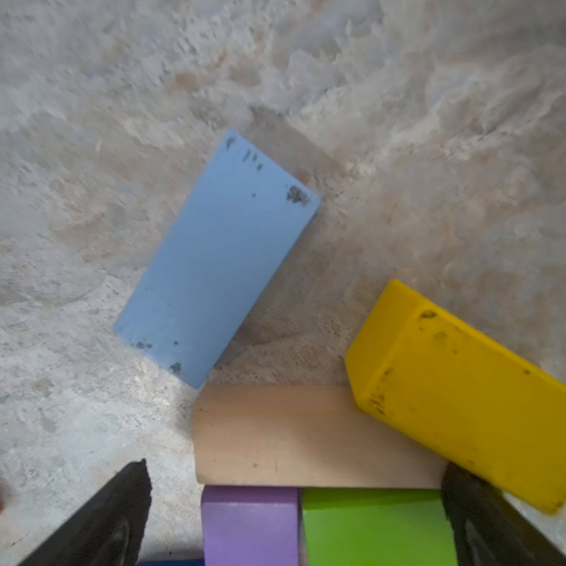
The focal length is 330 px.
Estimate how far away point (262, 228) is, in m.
0.085
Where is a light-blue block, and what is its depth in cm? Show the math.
Pixel: (246, 212)
Edge pixels: (149, 357), (276, 164)
Apparent span = √((276 − 149)² + (357 − 164)²) = 231 px
Physical span ≈ 5.9 cm
Depth = focal length × physical span / apparent span = 330 × 5.9 / 231 = 8.4 cm
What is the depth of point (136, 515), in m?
0.086
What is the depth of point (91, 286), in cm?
10.4
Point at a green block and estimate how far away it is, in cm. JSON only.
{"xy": [365, 527], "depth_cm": 10.2}
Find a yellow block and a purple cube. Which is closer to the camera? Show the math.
Yellow block: at (467, 398), depth ≈ 7.8 cm
Purple cube: at (249, 517), depth ≈ 10.2 cm
Compare the depths: 7.8 < 10.2
Closer: yellow block
